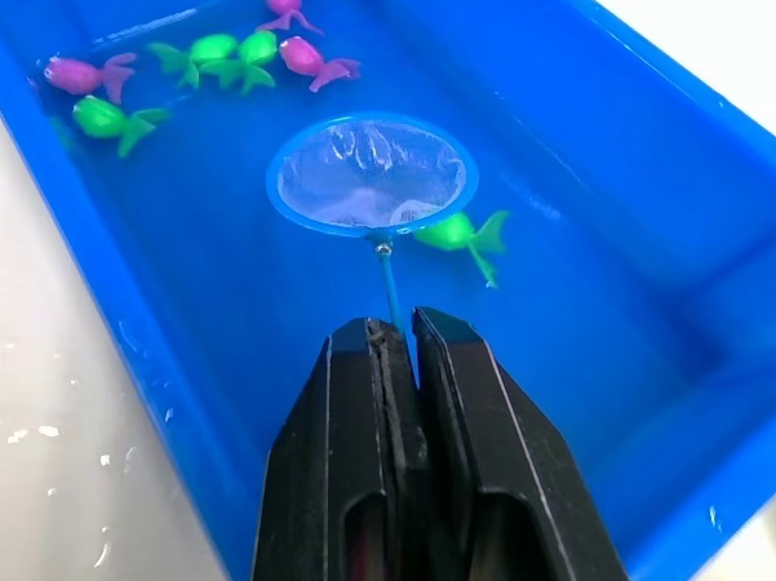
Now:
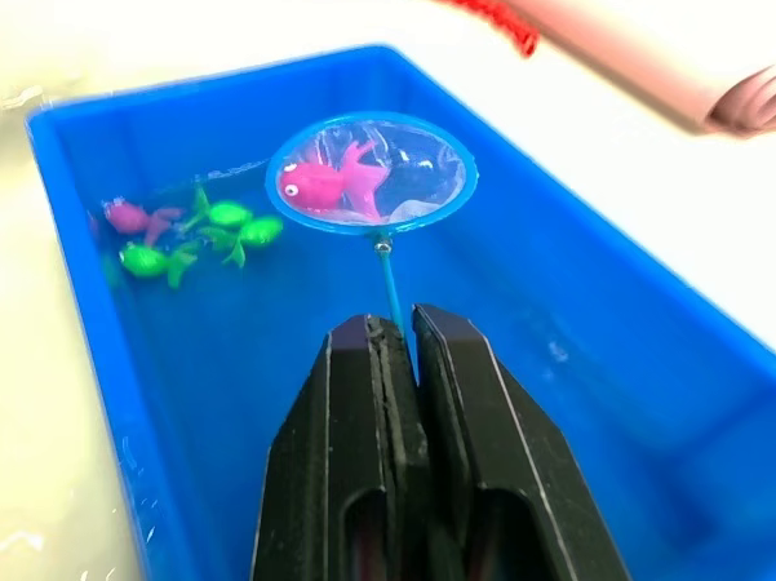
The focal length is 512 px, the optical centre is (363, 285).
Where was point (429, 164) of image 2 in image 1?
moved
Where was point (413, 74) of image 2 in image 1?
out of view
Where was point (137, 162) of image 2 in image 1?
[70, 6]
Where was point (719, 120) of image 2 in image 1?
out of view
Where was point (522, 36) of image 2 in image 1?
out of view
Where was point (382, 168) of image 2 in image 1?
moved
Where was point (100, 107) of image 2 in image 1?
out of view
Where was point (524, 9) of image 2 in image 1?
out of view
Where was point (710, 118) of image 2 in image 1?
out of view
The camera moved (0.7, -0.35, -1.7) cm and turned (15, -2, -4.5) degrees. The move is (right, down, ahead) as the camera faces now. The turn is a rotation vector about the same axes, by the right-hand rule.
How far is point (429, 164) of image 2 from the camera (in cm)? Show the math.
Match in image 1: it moved, so can't triangulate
Depth by eye ≈ 19.2 cm
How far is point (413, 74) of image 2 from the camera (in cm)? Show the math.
Match in image 1: out of view, so can't triangulate
Depth by eye ≈ 29.5 cm
